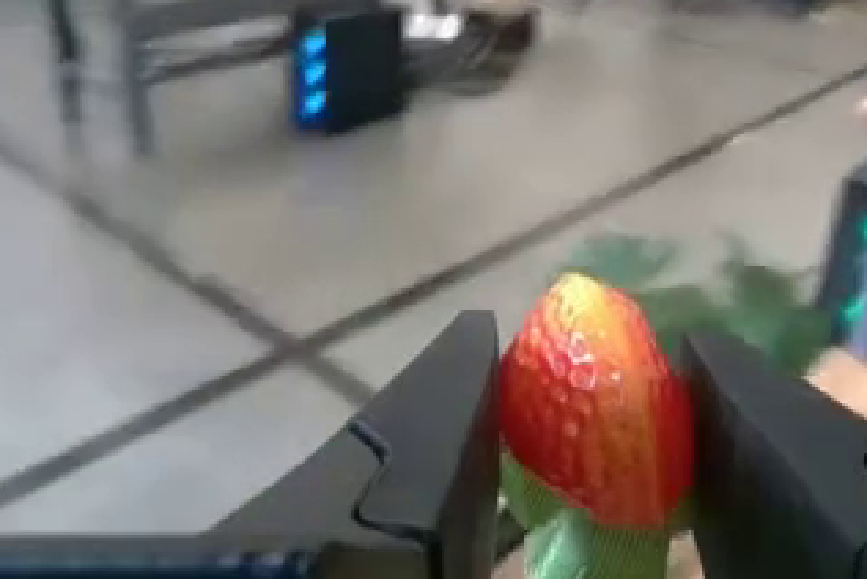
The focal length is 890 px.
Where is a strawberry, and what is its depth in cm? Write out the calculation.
Position in the image: (591, 391)
Edge pixels: (516, 340), (692, 471)
Size in pixels = sqrt((692 - 516)^2 + (471 - 340)^2) = 219 px
Actual size ≈ 2.3 cm
Distance = focal length * actual size / size in pixels = 890 * 2.3 / 219 = 9.3 cm
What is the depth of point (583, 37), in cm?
526.1
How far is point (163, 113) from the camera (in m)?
3.908
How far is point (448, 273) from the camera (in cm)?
274.2
